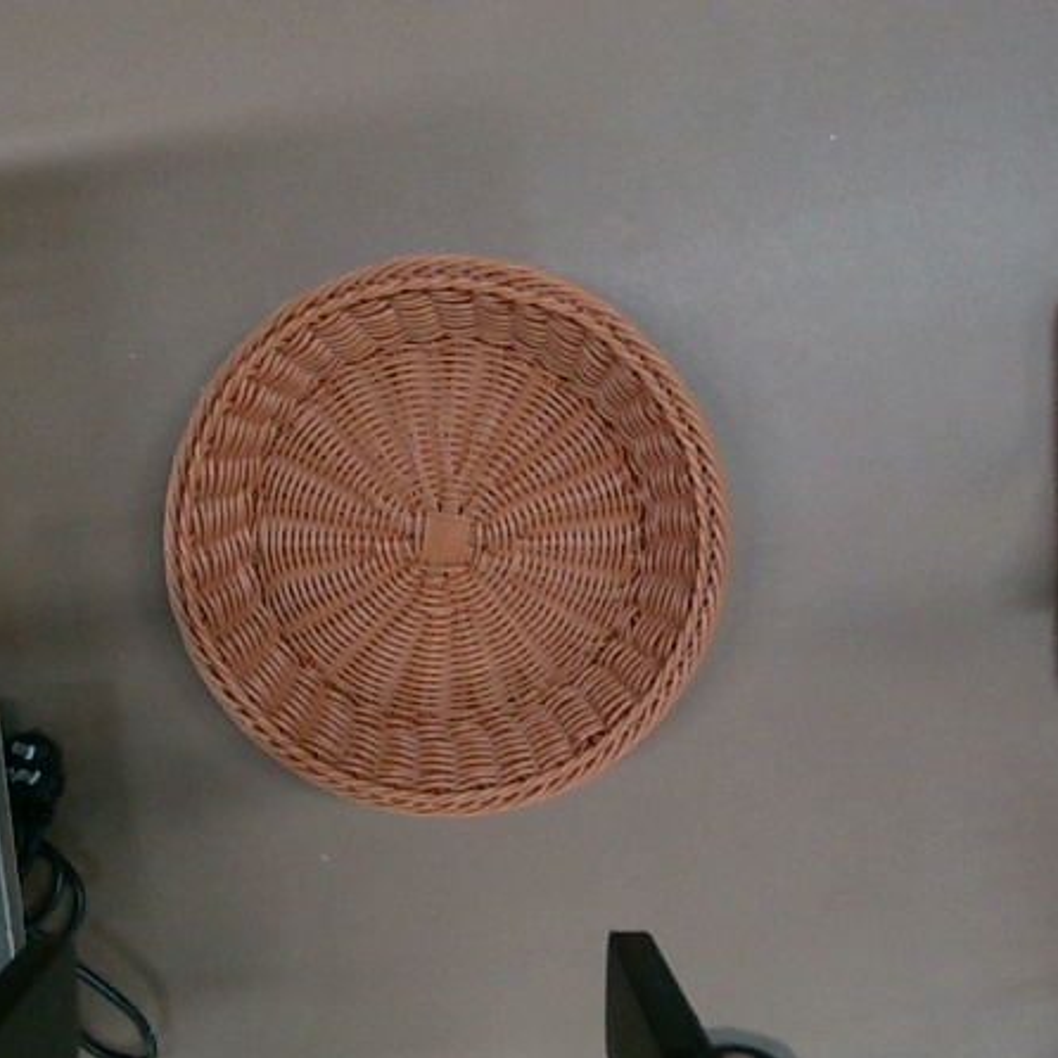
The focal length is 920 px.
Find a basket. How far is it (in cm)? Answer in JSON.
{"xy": [447, 515], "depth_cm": 51.4}
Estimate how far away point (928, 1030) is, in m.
0.598
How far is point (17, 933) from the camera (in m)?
0.504
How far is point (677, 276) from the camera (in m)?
0.505
